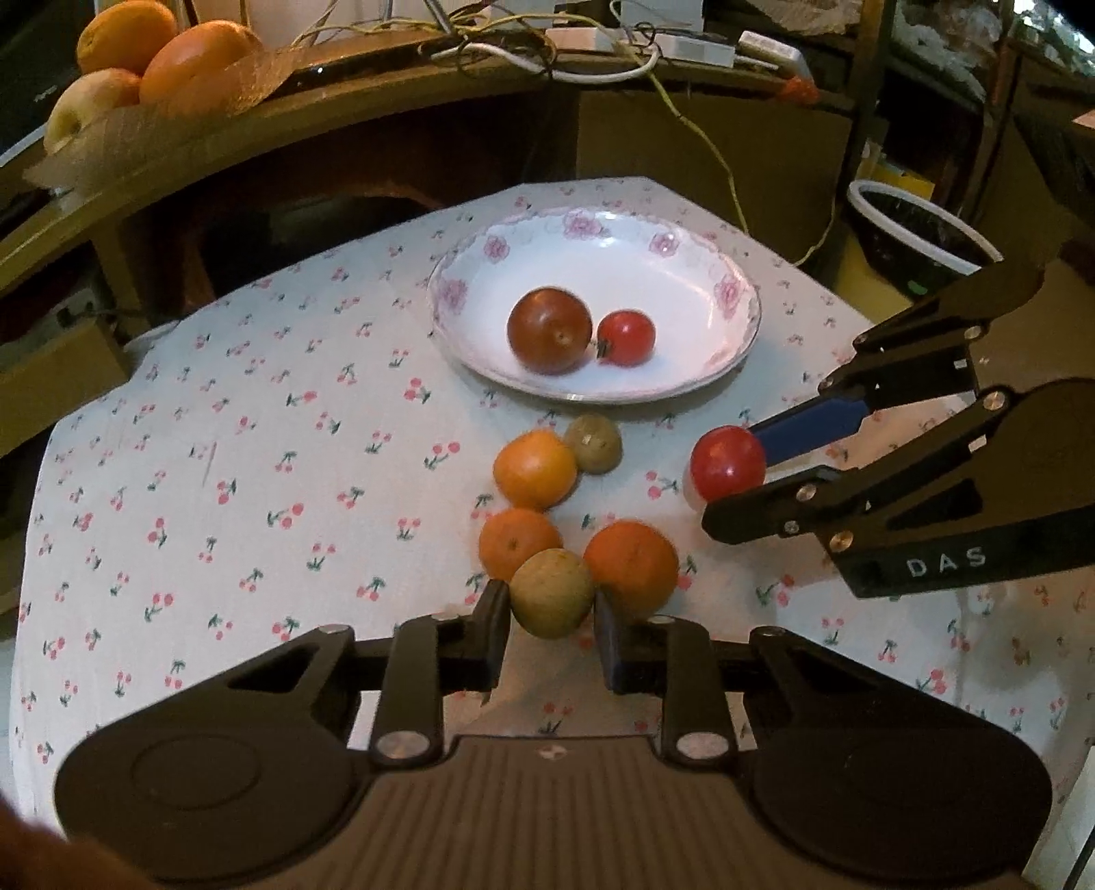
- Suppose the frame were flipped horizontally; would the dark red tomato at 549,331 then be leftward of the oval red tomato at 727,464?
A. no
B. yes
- A
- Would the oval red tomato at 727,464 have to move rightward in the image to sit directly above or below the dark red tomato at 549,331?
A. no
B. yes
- A
